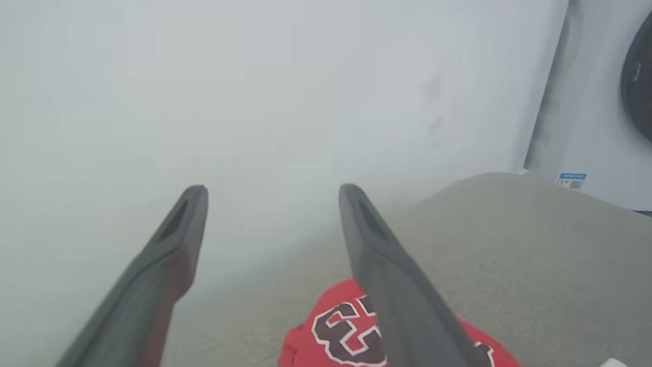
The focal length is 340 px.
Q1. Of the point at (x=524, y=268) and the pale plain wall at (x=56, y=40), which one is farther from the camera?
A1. the point at (x=524, y=268)

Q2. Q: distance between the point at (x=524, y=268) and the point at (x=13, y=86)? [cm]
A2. 57.8 cm

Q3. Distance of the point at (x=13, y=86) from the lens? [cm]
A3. 28.1 cm

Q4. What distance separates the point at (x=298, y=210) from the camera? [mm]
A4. 553 mm

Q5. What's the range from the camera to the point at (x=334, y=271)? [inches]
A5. 15.8 in

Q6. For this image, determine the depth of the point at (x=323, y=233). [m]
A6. 0.606 m

